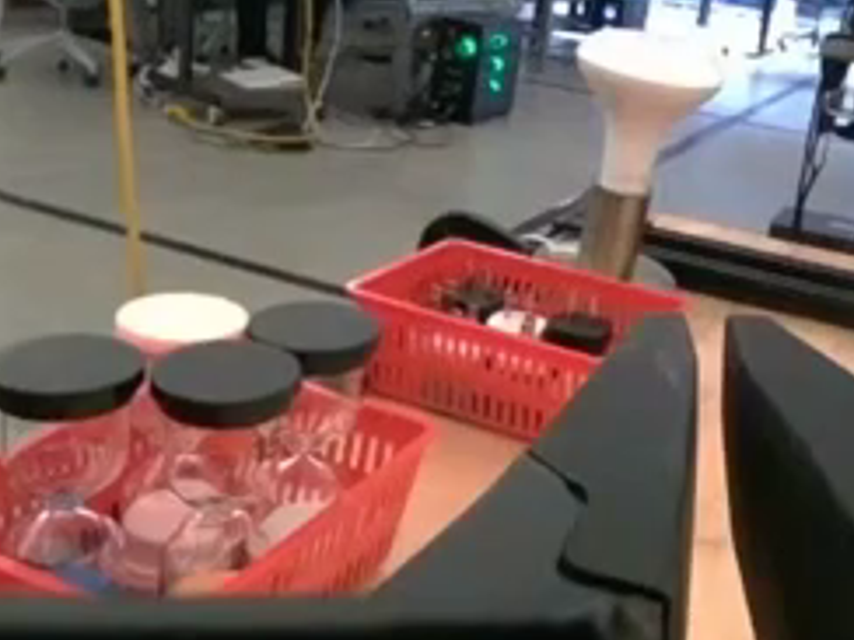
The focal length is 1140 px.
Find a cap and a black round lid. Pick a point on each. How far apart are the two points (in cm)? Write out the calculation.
Cap: at (320, 330), depth ≈ 40.7 cm
Black round lid: at (54, 375), depth ≈ 33.8 cm
Difference in the image plane ≈ 6.3 cm
Depth difference = 40.7 − 33.8 = 6.9 cm
Distance = √(difference in the image plane² + depth difference²) = √(6.3² + 6.9²) = 9.3 cm
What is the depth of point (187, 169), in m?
3.786
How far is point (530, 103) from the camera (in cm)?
529.1
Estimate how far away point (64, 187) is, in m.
3.455
